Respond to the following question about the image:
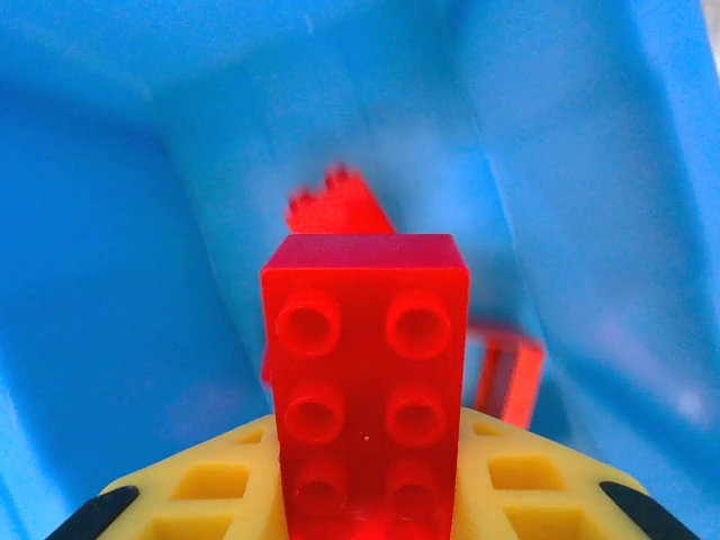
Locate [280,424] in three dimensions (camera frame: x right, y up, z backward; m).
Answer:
(-0.012, -0.023, -0.066)

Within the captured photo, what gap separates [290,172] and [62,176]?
0.278 feet

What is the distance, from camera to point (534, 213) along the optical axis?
0.513ft

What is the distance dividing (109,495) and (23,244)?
0.07 metres

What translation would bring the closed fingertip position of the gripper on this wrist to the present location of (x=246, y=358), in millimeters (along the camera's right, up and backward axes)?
(-51, -3, -99)

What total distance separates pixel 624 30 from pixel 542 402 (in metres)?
0.15

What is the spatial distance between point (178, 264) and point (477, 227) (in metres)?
0.12

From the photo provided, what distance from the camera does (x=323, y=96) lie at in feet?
0.59

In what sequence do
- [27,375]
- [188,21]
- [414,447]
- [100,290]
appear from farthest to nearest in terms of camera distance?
[188,21] > [100,290] > [27,375] > [414,447]

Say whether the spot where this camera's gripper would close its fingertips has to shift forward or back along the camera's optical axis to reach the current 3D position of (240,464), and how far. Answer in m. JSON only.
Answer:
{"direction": "back", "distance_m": 0.023}

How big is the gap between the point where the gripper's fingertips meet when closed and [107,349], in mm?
72

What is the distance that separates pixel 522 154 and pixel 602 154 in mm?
44

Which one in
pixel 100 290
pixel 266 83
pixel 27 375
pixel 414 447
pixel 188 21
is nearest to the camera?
pixel 414 447

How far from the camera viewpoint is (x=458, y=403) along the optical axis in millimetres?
64

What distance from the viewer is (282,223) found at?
187 mm

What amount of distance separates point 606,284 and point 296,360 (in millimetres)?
101

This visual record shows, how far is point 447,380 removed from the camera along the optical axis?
63 millimetres

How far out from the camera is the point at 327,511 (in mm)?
67

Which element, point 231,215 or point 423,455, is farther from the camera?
point 231,215

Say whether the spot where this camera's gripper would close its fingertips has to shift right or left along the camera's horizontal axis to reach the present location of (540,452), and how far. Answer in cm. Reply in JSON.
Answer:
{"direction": "right", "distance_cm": 2.8}

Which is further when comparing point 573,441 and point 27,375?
point 573,441

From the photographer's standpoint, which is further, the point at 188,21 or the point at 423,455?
the point at 188,21

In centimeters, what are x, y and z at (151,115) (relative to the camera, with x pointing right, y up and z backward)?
(-8.7, 6.4, -18.0)

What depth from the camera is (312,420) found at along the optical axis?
66 mm

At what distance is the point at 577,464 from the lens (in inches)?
2.65

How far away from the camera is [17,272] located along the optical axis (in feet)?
0.31

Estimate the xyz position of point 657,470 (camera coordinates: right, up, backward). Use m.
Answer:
(0.090, -0.061, -0.132)
